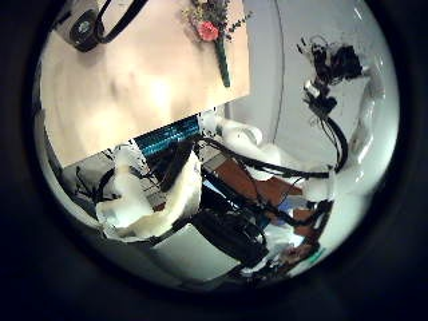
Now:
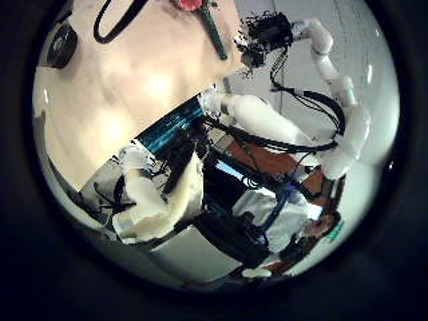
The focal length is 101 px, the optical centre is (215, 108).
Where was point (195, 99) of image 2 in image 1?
[195, 117]
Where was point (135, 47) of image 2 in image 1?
[154, 60]
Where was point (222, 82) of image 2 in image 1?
[223, 106]
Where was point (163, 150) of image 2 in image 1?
[154, 157]
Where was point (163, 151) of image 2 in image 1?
[154, 158]
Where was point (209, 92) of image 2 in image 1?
[208, 114]
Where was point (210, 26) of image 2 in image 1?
[221, 55]
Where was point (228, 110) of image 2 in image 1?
[222, 133]
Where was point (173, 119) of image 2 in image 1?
[170, 131]
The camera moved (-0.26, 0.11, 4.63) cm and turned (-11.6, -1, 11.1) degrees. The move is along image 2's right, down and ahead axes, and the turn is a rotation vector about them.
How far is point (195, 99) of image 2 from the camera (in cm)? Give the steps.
In image 1: (195, 117)
Lens distortion: small
Without the rotation = (195, 117) rotated by (11.6, 1, -11.1) degrees = (197, 100)
Disparity in x = 197 - 195 = 2 px, too small to triangulate
Depth: about 48.4 cm
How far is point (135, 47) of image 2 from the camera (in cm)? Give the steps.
In image 1: (154, 60)
Lens distortion: too large to triangulate
Depth: about 22.6 cm
